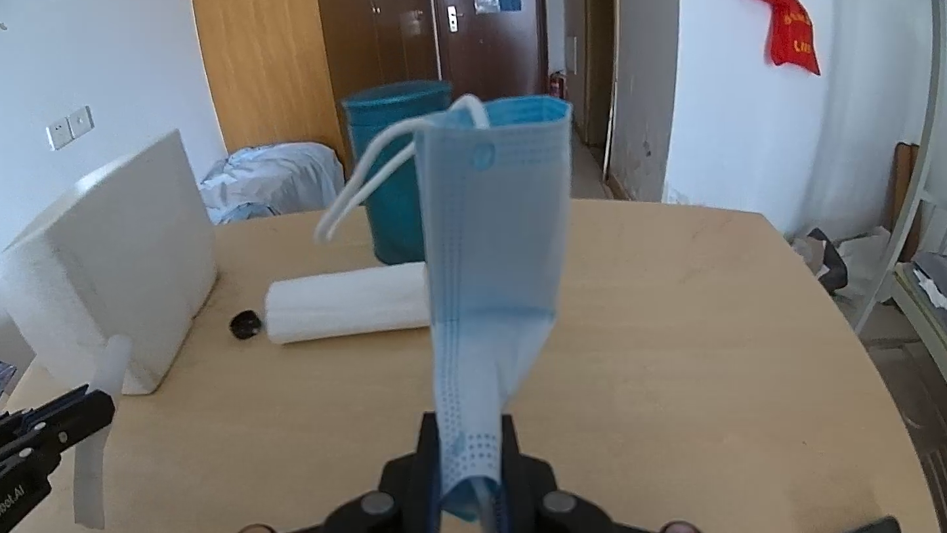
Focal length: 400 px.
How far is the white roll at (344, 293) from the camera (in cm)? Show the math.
True size ≈ 4.3 cm
Edges: (342, 272), (349, 334)
Size in pixels = √((349 − 342)² + (334 − 272)²) = 62 px
Distance = focal length × true size / size in pixels = 400 × 4.3 / 62 = 27.7 cm
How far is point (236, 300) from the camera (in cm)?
32.7
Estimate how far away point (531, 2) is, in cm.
274.0
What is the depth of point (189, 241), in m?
0.30
